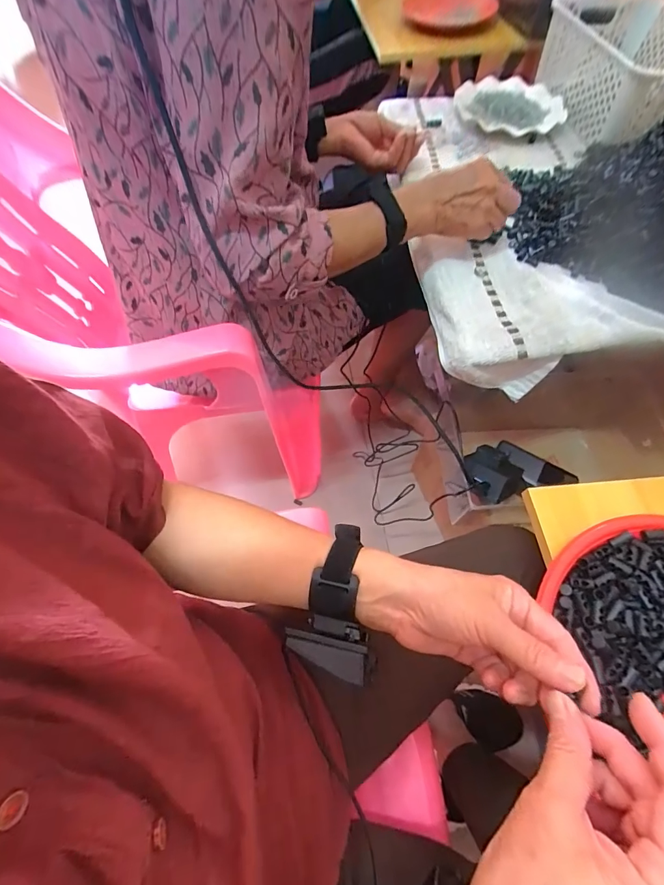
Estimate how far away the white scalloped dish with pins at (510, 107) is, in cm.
68.6
